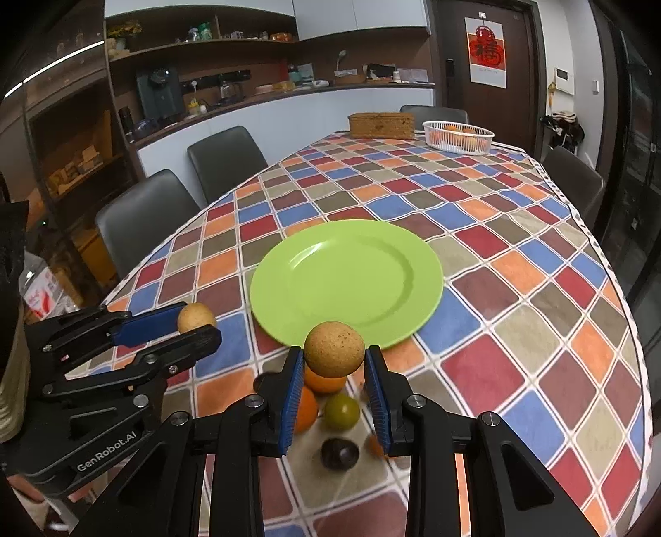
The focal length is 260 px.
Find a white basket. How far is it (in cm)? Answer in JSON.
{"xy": [474, 142], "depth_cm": 65.3}
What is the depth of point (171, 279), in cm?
36.4
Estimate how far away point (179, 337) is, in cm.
11.4
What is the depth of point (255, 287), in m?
0.290
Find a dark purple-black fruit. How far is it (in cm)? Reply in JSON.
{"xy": [341, 454], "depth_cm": 15.0}
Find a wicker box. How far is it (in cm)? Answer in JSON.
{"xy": [395, 125], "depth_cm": 81.0}
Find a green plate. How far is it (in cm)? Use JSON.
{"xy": [372, 276], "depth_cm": 29.9}
